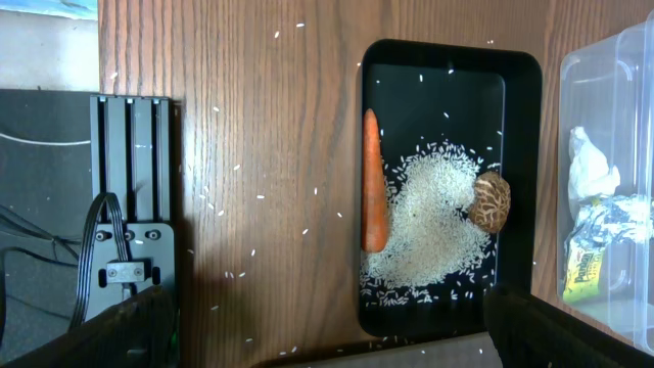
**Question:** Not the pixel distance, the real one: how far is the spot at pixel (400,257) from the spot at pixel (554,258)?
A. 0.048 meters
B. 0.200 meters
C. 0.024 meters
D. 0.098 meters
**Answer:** B.

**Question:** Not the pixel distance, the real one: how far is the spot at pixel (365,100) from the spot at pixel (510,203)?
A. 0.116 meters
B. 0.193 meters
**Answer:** B.

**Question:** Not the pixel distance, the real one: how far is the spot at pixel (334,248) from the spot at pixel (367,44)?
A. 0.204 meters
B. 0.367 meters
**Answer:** A.

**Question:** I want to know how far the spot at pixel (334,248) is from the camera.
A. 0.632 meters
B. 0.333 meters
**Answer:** B.

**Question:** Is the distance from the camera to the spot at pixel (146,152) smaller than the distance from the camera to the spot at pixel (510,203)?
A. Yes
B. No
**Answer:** A.

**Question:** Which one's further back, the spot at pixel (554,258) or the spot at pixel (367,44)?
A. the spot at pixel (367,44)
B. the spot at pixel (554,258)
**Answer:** B.

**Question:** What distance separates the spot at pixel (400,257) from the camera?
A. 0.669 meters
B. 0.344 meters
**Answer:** B.

